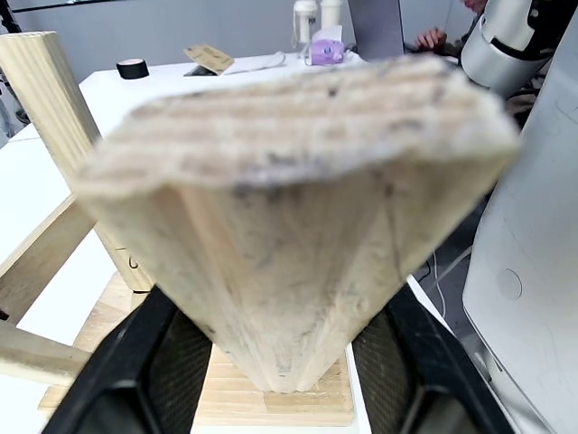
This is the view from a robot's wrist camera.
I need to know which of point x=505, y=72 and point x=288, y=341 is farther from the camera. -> Point x=505, y=72
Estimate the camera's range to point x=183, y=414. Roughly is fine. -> Around 0.07 metres
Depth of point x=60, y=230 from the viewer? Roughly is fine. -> Around 0.17 metres
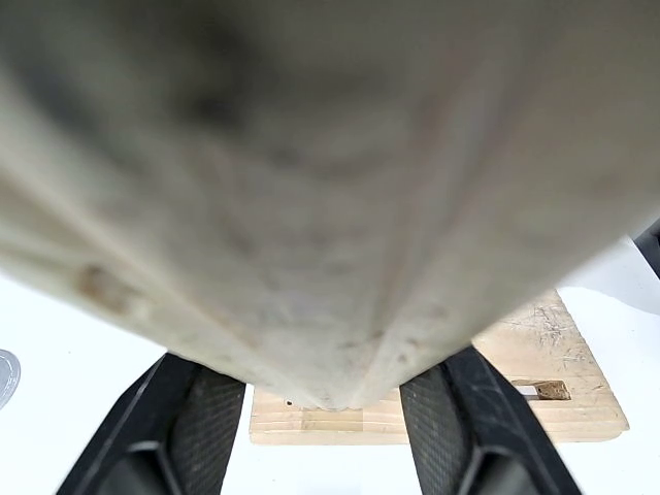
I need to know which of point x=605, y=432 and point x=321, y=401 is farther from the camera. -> Point x=605, y=432
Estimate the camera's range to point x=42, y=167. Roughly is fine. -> Around 0.04 metres
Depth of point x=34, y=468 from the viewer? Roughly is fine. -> Around 0.18 metres
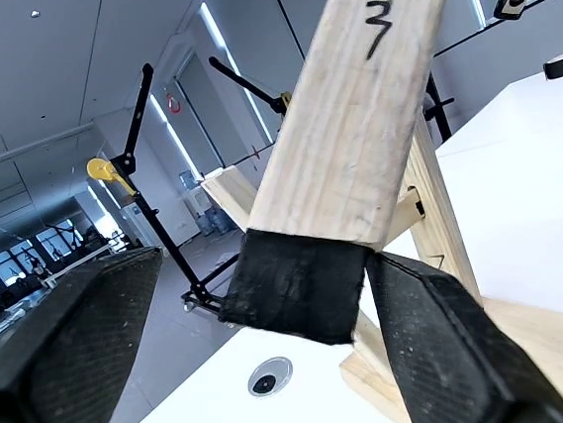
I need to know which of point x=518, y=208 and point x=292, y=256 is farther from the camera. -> Point x=518, y=208
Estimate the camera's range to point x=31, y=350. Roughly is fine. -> Around 0.05 metres
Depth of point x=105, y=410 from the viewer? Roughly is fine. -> Around 0.06 metres
